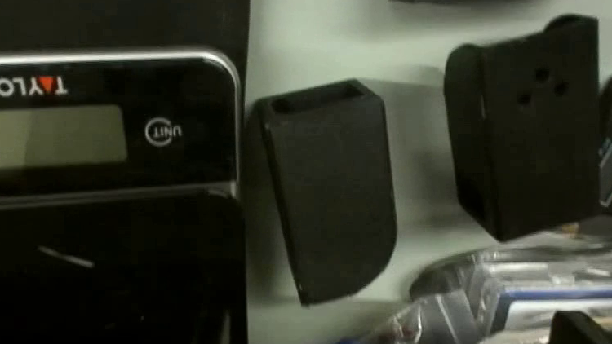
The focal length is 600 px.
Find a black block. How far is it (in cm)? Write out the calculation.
Location: (523, 130)
Edges: (518, 37), (540, 231)
Size in the image = √((540 - 518)² + (231 - 37)²) = 195 px
Actual size ≈ 7.7 cm
Depth = focal length × actual size / size in the image = 600 × 7.7 / 195 = 23.7 cm
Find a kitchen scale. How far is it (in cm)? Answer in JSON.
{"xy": [30, 130], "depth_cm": 21.3}
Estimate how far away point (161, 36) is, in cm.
21.3
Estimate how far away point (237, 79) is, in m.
0.22
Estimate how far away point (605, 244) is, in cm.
29.0
